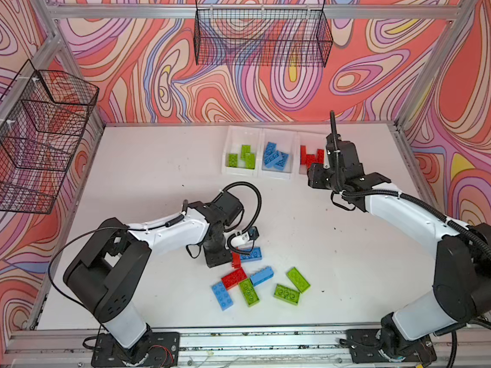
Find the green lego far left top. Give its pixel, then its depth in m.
(247, 155), 1.118 m
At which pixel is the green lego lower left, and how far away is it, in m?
(250, 159), 1.112 m
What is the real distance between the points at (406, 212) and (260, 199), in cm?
34.8
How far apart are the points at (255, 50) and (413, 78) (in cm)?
59.5
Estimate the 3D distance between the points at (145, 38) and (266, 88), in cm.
45.5
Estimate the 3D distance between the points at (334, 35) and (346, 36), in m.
0.04
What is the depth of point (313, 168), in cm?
81.9
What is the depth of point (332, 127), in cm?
70.2
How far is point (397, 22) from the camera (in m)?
0.99
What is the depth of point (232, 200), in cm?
74.6
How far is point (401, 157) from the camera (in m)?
1.15
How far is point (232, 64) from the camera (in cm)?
110.2
